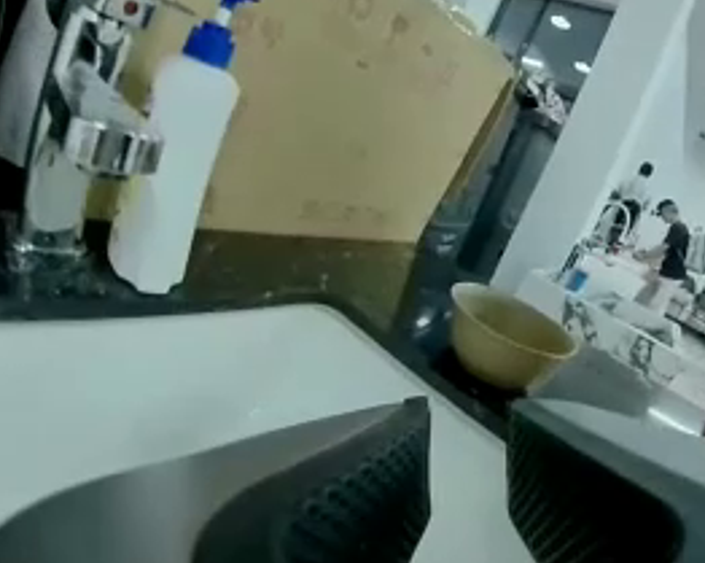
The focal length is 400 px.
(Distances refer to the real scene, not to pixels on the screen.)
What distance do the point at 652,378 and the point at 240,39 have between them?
1033 mm

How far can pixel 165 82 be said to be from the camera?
8.68 inches

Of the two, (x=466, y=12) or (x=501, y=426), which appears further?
(x=466, y=12)

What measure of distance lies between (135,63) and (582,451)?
35.1 cm

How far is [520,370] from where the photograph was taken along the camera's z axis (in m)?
0.305

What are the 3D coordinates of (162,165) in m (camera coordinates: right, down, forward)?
(-0.115, -0.064, 0.237)

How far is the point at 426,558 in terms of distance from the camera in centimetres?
17.7

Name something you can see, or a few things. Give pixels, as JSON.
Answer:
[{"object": "bowl", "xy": [509, 329]}]

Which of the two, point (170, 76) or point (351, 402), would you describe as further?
point (351, 402)

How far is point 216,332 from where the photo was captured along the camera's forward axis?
0.952 feet

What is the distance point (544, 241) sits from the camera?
1412mm

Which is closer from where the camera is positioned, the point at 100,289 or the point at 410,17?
the point at 100,289

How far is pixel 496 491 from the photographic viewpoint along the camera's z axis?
22.9 cm

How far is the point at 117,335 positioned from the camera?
0.809ft

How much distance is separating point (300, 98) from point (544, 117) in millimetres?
1493

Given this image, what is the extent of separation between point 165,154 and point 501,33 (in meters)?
5.391

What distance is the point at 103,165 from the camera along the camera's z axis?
159 mm

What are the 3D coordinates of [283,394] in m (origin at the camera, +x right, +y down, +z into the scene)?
(-0.043, 0.070, 0.260)
